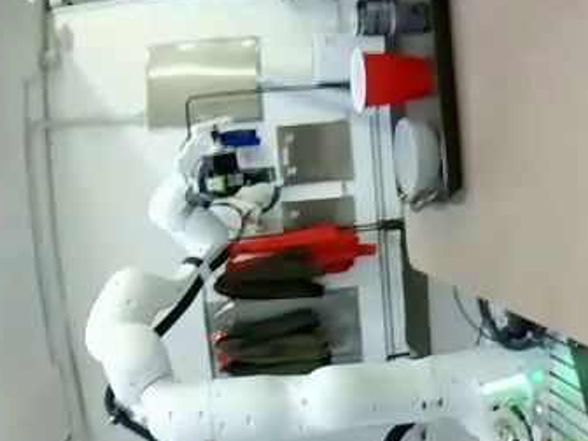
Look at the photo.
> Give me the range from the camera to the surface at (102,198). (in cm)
424.4 cm
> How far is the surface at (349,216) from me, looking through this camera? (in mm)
4261 mm
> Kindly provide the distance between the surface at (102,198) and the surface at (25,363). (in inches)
48.4 in
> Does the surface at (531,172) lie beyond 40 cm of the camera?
Yes
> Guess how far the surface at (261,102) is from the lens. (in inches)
166.5 in
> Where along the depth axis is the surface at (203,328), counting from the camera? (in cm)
428.8 cm
